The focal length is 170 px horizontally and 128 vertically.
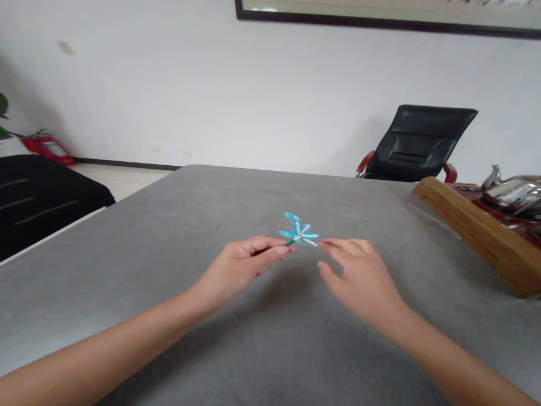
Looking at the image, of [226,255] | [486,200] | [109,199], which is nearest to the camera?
[226,255]

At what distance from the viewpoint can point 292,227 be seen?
224mm

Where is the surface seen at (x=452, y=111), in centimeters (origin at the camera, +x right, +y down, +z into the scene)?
(127.5, -84.6, 104.0)

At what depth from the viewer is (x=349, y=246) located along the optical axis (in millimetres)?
245

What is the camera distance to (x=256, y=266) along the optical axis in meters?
0.21

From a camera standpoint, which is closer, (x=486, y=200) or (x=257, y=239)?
(x=257, y=239)

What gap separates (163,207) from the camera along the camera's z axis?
54.2 cm

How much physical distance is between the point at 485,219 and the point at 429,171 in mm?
1313

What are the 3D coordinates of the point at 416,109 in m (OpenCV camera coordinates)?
(1.070, -0.913, 1.131)

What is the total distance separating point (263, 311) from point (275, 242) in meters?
0.15

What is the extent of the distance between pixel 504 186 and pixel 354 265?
23.11 inches

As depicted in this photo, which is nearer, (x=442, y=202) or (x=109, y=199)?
(x=442, y=202)

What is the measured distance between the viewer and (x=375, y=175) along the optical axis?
5.234ft

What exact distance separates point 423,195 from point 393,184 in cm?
12.5

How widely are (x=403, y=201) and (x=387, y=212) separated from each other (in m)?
0.12

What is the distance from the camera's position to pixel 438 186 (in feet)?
1.59

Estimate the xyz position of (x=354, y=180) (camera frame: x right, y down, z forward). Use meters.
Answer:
(0.348, -0.122, 0.674)

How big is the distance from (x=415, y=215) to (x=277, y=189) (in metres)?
0.45

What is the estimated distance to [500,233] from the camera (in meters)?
0.30

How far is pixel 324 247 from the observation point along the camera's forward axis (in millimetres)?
259

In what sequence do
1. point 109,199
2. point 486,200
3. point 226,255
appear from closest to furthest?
1. point 226,255
2. point 486,200
3. point 109,199

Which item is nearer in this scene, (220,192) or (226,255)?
(226,255)

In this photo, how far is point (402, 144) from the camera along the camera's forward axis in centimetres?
130.7
